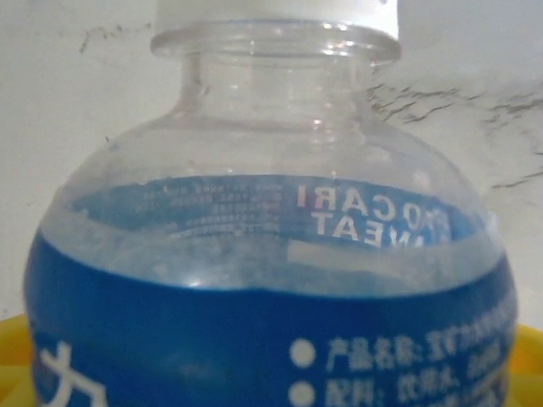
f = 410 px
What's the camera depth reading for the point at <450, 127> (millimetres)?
About 122 millimeters.
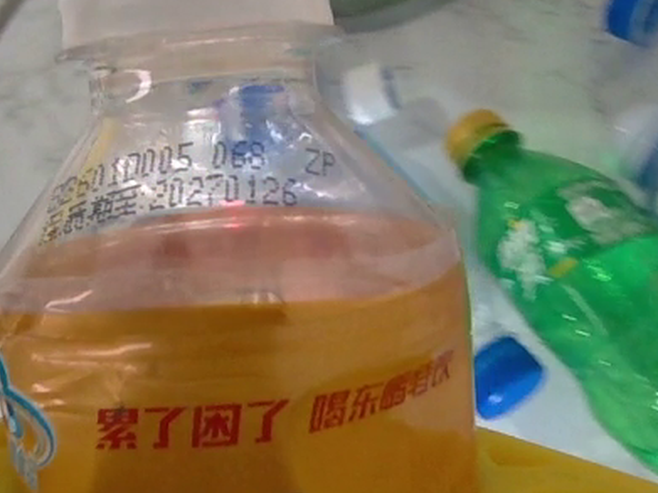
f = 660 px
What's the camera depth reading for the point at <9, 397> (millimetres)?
About 58 millimeters.
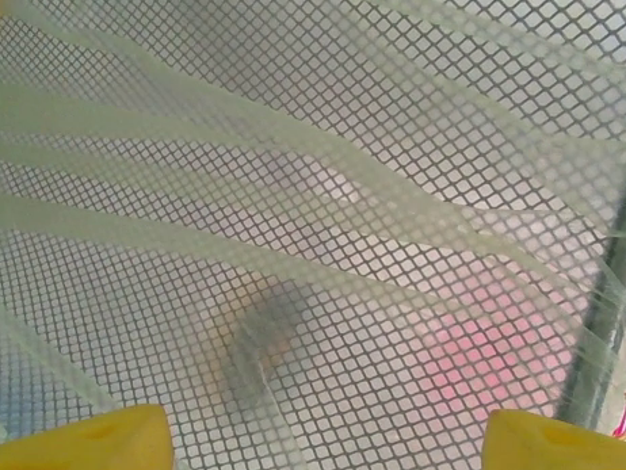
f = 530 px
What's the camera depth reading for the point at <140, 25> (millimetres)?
About 326 millimeters.
